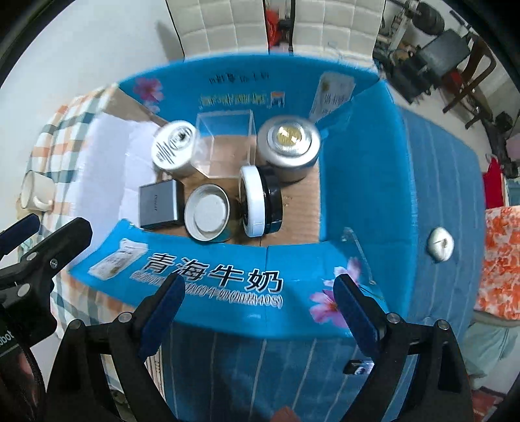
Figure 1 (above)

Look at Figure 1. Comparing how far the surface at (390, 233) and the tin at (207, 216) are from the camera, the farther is the tin at (207, 216).
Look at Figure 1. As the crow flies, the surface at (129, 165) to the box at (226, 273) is 18.6 cm.
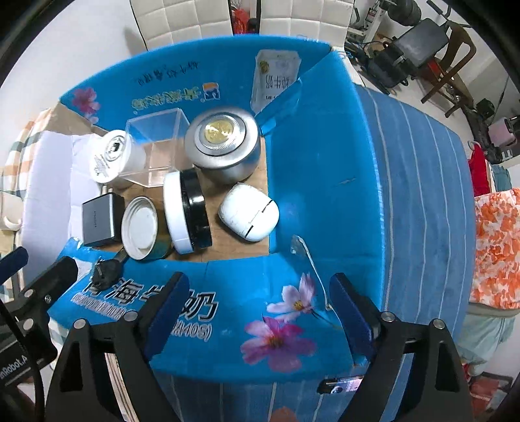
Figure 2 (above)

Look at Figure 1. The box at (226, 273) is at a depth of 17.5 cm.
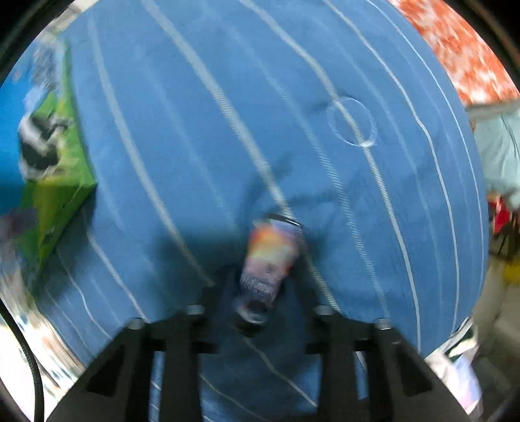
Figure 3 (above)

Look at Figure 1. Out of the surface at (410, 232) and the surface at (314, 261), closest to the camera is the surface at (410, 232).
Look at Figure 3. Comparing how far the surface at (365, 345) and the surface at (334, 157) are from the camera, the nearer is the surface at (365, 345).
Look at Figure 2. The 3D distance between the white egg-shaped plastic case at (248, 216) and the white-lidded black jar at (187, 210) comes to 5.8 cm.
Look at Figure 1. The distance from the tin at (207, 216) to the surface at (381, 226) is 16.2 cm.
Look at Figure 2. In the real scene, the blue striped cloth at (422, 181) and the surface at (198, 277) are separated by 31.8 cm, point to point.
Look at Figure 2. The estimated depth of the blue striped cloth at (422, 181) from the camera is 21.5 cm.
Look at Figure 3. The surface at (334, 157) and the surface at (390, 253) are 9.2 cm apart.
